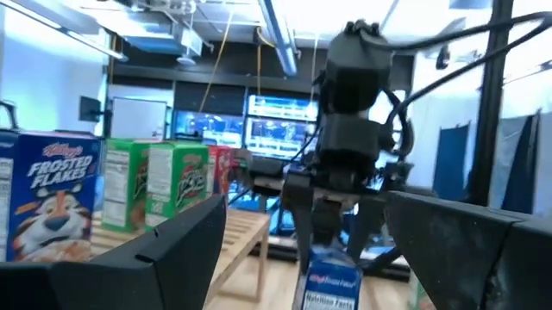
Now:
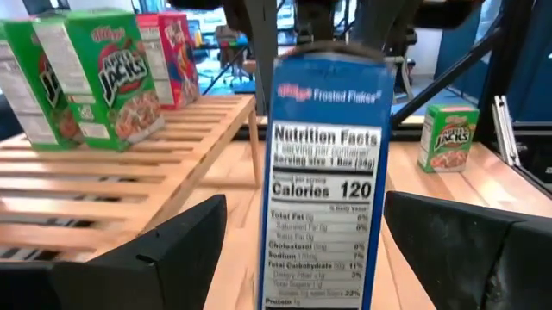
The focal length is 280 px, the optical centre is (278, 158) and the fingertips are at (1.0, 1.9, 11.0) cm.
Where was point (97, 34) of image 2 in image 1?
[186, 157]
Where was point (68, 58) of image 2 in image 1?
[164, 169]
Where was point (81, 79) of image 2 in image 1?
[165, 184]
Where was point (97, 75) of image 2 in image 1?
[177, 183]
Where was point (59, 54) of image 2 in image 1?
[159, 166]
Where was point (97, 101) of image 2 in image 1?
[171, 201]
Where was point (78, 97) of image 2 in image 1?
[156, 196]
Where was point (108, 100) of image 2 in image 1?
[177, 201]
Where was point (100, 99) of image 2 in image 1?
[173, 200]
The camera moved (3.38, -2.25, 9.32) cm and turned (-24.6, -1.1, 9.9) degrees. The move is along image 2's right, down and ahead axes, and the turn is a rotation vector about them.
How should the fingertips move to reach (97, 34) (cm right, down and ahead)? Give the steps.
Same point in image 1: (186, 157)
Lens distortion: small
Without the rotation = (186, 157) rotated by (24.6, 1.1, -9.9) degrees = (175, 47)
Parallax in x = 175 − 97 = 78 px
Pixels from centre = 175 − 278 = -103 px
Depth = (focal length × move right − pixels from centre × move ahead) ÷ parallax = (280 × 3.38 − (-103) × 9.32) ÷ 78 = (946.4 − (-959.96)) ÷ 78 = 1906.36 ÷ 78 = 24.4 cm
Right of the camera ≈ -16.0 cm
Down from the camera ≈ -11.0 cm
From the fingertips = (right, down, depth) − fingertips = (-16.0, -11.0, 24.4) − (1.0, 1.9, 11.0) = (-17.0, -12.9, 13.4) cm
Between the fingers? no
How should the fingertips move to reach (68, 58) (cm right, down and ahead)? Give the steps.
Same point in image 1: (164, 169)
Lens distortion: small
Without the rotation = (164, 169) rotated by (24.6, 1.1, -9.9) degrees = (156, 65)
Parallax in x = 156 − 68 = 88 px
Pixels from centre = 156 − 278 = -122 px
Depth = (focal length × move right − pixels from centre × move ahead) ÷ parallax = (280 × 3.38 − (-122) × 9.32) ÷ 88 = (946.4 − (-1137.04)) ÷ 88 = 2083.44 ÷ 88 = 23.7 cm
Right of the camera ≈ -18.0 cm
Down from the camera ≈ -8.6 cm
From the fingertips = (right, down, depth) − fingertips = (-18.0, -8.6, 23.7) − (1.0, 1.9, 11.0) = (-19.0, -10.5, 12.7) cm
Between the fingers? no
